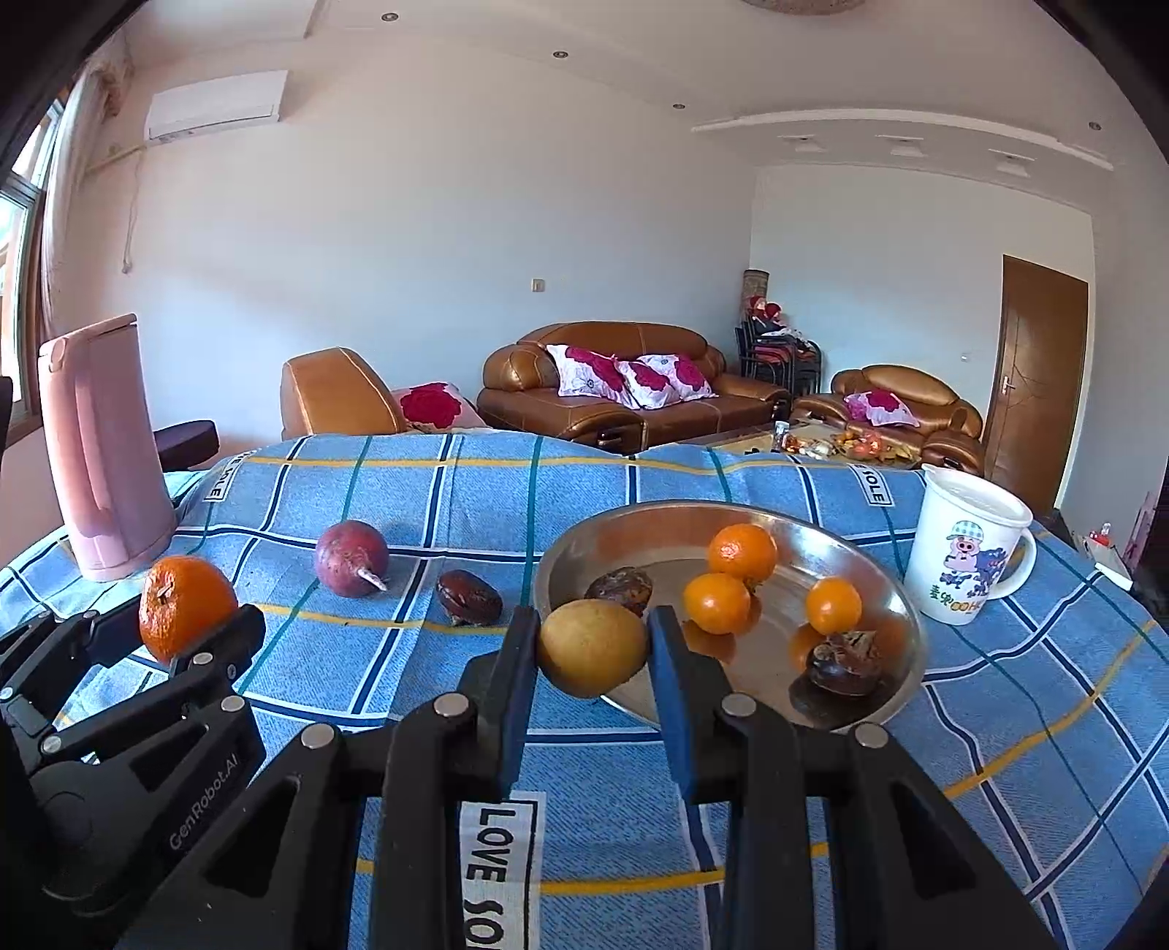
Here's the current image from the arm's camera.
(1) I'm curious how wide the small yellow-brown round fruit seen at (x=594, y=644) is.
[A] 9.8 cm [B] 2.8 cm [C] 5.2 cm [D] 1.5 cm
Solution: [B] 2.8 cm
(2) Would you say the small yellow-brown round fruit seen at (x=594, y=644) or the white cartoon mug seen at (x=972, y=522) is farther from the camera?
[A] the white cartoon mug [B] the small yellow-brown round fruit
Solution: [A] the white cartoon mug
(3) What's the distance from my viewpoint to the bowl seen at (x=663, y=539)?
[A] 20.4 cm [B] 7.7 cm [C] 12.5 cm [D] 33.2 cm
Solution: [D] 33.2 cm
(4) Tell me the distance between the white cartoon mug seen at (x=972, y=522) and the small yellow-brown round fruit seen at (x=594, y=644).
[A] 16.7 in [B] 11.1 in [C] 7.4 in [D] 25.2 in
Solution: [B] 11.1 in
